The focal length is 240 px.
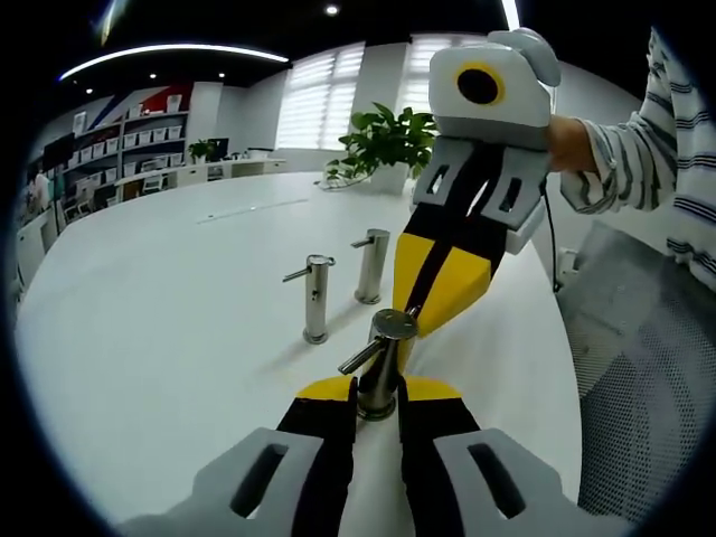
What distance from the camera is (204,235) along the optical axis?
11.55 inches

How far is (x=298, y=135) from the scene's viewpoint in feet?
10.543

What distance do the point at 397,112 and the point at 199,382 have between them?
2927mm

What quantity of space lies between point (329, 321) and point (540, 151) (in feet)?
0.641

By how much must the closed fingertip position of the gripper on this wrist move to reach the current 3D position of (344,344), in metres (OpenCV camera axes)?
(-0.025, -0.007, 0.050)

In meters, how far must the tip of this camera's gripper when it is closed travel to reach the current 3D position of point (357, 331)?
0.068

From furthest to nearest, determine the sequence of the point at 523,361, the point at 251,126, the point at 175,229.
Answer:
the point at 251,126
the point at 175,229
the point at 523,361

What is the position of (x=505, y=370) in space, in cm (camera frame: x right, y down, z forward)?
(10.6, 7.9, 15.8)

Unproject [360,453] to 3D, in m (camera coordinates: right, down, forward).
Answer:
(-0.007, 0.092, 0.095)

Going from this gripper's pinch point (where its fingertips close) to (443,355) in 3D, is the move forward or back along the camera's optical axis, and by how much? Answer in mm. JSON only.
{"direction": "forward", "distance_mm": 54}

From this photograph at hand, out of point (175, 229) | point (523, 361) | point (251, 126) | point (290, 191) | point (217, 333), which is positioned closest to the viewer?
point (217, 333)

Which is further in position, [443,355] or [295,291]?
[295,291]

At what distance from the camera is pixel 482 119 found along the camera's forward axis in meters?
0.105

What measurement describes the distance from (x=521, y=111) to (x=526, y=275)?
1.116 ft

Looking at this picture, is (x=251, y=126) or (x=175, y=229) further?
(x=251, y=126)

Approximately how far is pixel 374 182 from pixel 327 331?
2.502 ft

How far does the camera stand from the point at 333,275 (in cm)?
25.2

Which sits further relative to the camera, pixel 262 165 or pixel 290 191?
pixel 262 165

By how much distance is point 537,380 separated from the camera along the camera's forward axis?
147mm

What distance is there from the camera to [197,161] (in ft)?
7.231

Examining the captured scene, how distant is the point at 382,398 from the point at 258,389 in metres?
0.073

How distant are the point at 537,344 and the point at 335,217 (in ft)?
1.312

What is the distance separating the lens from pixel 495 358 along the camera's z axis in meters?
0.170

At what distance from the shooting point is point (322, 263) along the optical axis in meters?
0.136

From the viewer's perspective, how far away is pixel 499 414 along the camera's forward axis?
0.396 feet

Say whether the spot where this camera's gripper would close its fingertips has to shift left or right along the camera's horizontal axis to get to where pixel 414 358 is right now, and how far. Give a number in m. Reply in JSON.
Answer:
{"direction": "right", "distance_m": 0.026}

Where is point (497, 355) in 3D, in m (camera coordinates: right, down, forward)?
(0.106, 0.070, 0.174)
